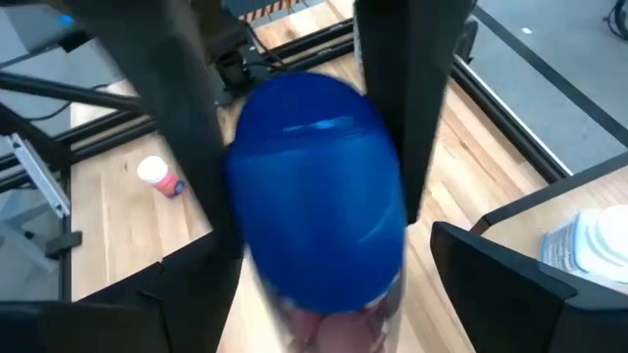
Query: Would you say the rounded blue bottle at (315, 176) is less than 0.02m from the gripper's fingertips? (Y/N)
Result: N
